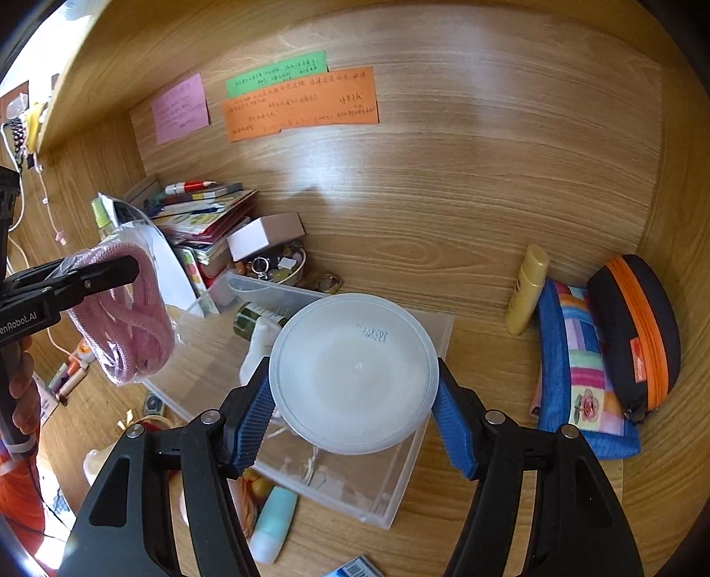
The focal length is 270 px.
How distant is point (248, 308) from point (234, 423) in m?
0.222

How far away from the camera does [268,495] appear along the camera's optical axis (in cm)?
16.9

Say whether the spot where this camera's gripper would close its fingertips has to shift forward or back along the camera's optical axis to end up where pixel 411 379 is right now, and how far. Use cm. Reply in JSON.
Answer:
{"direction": "back", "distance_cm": 3.8}

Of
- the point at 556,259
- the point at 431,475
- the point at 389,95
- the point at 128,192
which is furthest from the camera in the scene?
the point at 128,192

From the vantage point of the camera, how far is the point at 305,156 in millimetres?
289

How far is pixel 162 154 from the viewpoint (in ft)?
1.161

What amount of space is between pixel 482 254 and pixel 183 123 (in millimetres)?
461

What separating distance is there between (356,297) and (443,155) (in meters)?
0.207

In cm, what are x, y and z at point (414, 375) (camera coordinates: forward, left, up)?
(9.3, -2.3, -2.8)

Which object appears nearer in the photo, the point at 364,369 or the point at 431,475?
the point at 364,369

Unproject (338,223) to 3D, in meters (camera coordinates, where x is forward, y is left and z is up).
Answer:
(0.332, 0.015, 0.089)

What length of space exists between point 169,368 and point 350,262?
28.2cm

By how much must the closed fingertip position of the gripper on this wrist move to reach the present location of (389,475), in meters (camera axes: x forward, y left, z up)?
(0.056, -0.030, -0.109)

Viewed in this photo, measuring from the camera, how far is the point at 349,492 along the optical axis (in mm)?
177

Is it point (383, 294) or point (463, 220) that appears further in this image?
point (383, 294)

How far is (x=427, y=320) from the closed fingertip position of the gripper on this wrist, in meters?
0.109

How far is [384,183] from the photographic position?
280 mm

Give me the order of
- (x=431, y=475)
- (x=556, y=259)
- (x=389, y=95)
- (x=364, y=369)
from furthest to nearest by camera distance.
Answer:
(x=556, y=259)
(x=389, y=95)
(x=431, y=475)
(x=364, y=369)

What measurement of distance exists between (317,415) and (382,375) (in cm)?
2.7

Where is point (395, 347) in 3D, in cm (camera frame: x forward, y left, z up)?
(9.9, -1.6, -1.9)

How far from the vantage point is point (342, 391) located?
0.092 meters

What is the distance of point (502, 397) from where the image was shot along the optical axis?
0.734ft

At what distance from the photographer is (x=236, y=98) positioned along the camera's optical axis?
0.845 feet

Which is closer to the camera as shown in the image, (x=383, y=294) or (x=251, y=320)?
(x=251, y=320)

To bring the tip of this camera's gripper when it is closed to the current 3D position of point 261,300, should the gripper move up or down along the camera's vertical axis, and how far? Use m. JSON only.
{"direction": "up", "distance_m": 0.030}

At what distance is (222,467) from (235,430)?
13mm

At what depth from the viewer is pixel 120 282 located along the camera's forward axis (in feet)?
0.419
